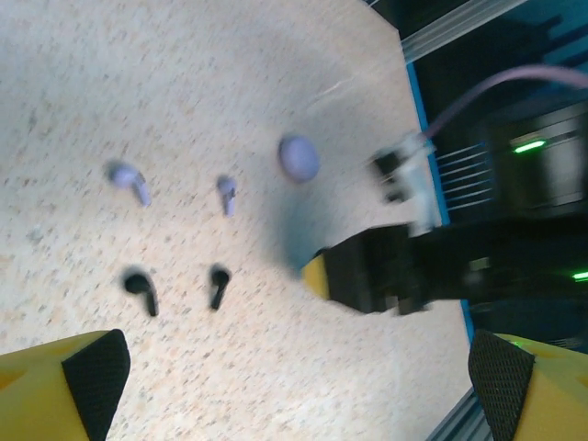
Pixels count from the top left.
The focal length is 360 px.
Prompt: What depth does the camera see the surface at x=151, y=215 at?
Response: 25.7 cm.

Prompt: Depth to the lavender round case at x=299, y=158, please.
Response: 36.8 cm.

Prompt: What's the 3D distance the lavender round case at x=299, y=158 to the surface at x=291, y=157?
Response: 0.8 cm.

Prompt: Is the surface at x=475, y=155 farther from the camera than the surface at x=175, y=111?
Response: Yes.

